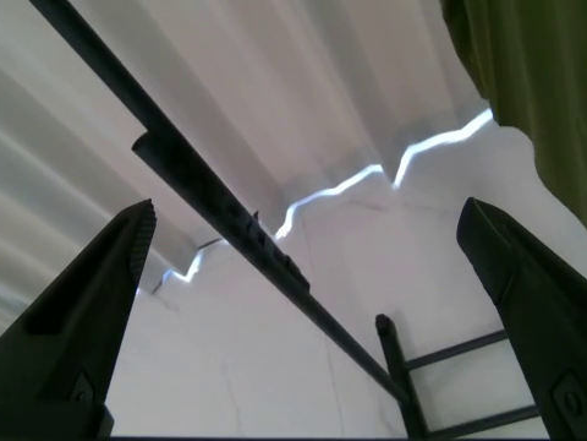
Is point (14,167) in excess of 200 cm from the lens? Write 1 for yes and 0 for no. 0
Is point (210,134) in excess of 50 cm from the lens? Write 1 for yes and 0 for no. 1
Is point (360,162) in excess of 61 cm from the lens? Write 1 for yes and 0 for no. 1
Is point (439,195) in excess of 80 cm from the lens? Write 1 for yes and 0 for no. 1
Is point (365,77) in excess of 220 cm from the lens? Write 1 for yes and 0 for no. 0
Is point (361,28) in excess of 200 cm from the lens? Write 1 for yes and 0 for no. 0
Guess how far point (328,211) is from the lens. Approx. 127.1 cm.
how far apart point (210,134) and point (14,167) Approx. 56.6 cm.
